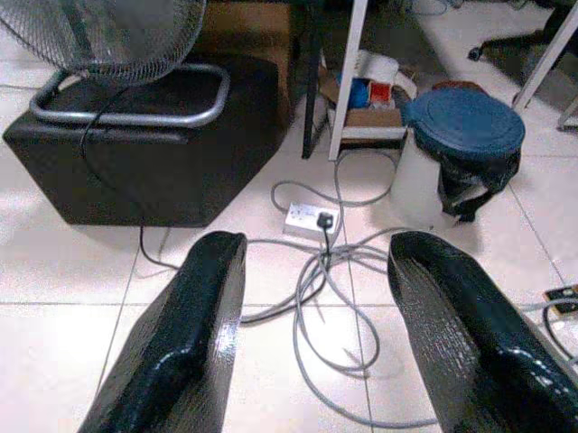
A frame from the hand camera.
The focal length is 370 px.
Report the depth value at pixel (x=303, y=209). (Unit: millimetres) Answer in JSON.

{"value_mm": 944}

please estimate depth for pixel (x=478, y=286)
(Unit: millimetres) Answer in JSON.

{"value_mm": 68}

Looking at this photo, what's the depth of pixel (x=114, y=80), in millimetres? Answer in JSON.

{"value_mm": 697}

